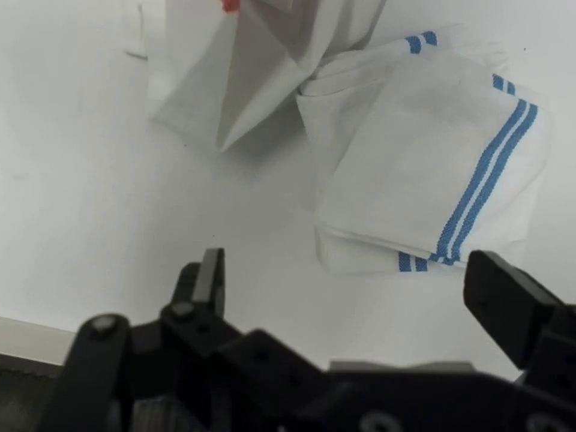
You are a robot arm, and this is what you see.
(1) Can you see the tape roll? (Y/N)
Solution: N
